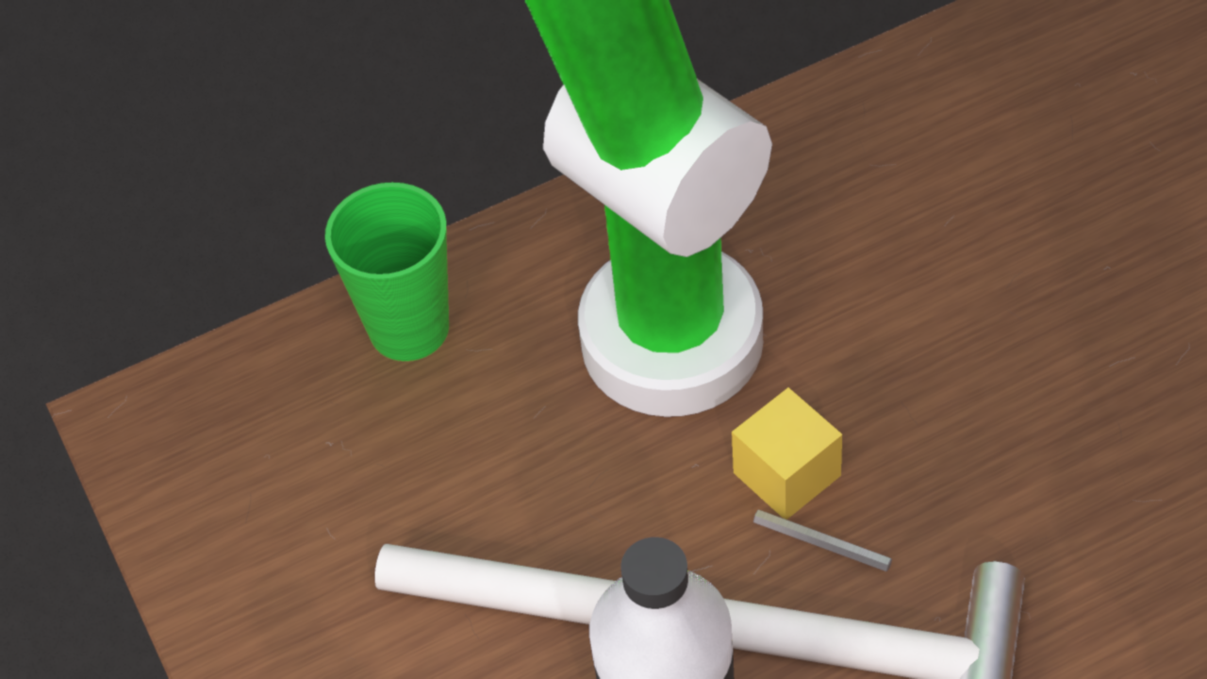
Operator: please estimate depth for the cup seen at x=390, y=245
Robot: Depth: 1.32m.
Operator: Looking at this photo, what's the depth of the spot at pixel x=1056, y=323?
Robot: It's roughly 1.31m from the lens.
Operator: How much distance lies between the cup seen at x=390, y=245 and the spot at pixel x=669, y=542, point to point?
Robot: Around 0.37m, point to point.
